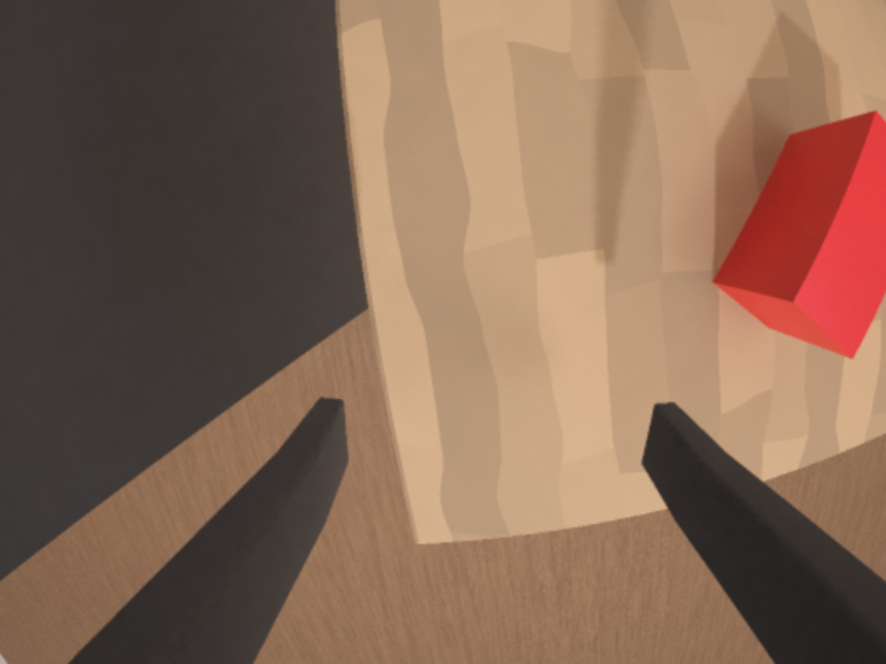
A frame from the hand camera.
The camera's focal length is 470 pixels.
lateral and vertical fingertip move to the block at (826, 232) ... 81 mm right / 44 mm up
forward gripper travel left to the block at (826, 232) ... 7 mm
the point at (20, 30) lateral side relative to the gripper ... left
